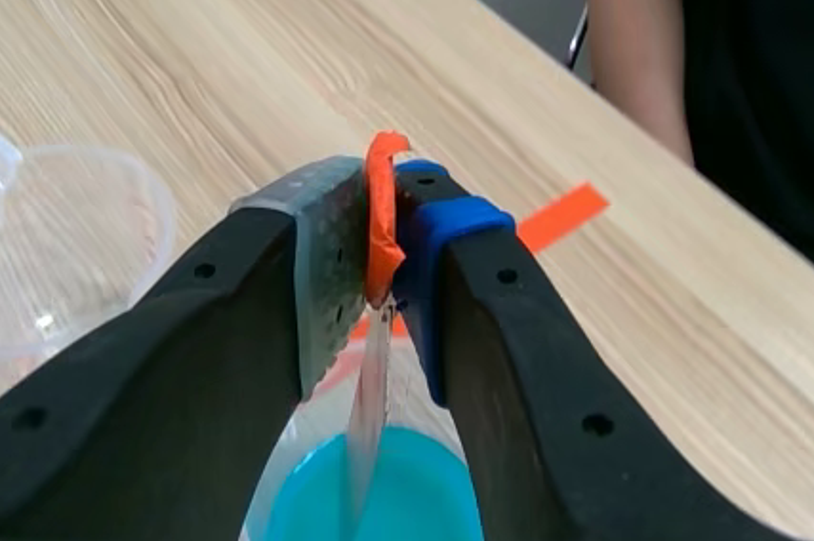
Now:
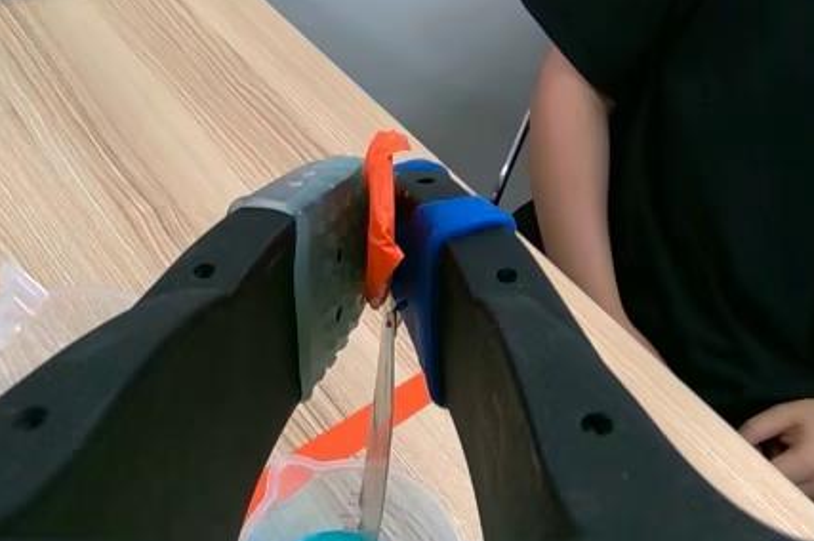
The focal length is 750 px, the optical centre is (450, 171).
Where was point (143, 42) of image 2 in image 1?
out of view
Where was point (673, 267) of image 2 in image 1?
[776, 133]
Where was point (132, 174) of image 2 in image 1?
[146, 41]
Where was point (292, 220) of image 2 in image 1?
on the gripper
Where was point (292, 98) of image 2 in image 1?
out of view
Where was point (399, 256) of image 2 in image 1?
on the gripper
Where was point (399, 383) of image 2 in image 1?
hidden
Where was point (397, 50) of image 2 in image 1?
out of view
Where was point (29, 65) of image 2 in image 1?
out of view
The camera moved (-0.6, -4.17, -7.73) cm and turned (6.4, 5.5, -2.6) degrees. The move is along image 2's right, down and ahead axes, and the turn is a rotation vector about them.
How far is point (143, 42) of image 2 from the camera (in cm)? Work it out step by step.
Same point in image 1: out of view, so can't triangulate
Depth by eye: about 64.6 cm
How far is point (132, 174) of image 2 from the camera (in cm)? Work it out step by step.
Same point in image 1: (146, 41)
Lens distortion: small
Without the rotation = (146, 41) rotated by (-6.4, -5.5, 2.6) degrees = (68, 107)
Shift in y = 107 - 174 = -67 px
Pixels from centre = 107 - 171 = -64 px
Depth = (focal length * move down - pixels from centre * move ahead) / shift = (750 * (-4.17) - (-64) * (-7.73)) / (-67) = (-3127.5 - 494.72) / (-67) = -3622.22 / (-67) = 54.1 cm
